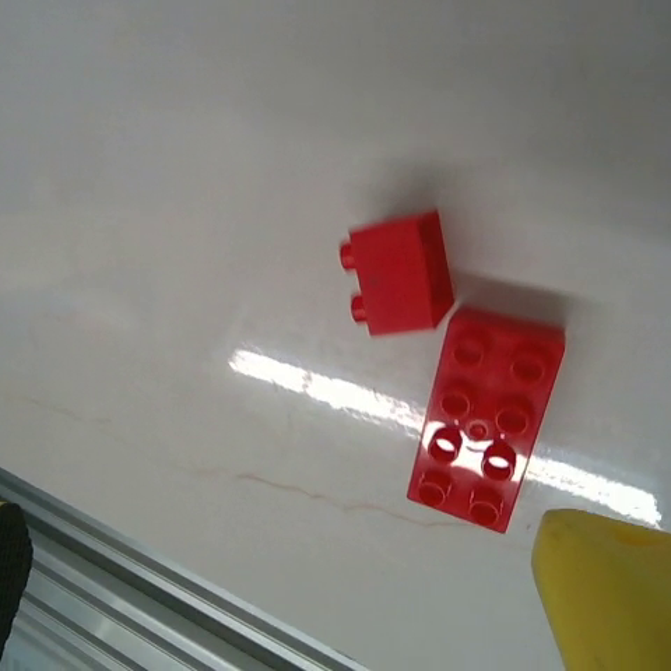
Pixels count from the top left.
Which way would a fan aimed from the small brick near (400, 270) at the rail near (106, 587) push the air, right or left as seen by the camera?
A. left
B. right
A
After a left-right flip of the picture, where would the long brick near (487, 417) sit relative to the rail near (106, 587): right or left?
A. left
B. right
A
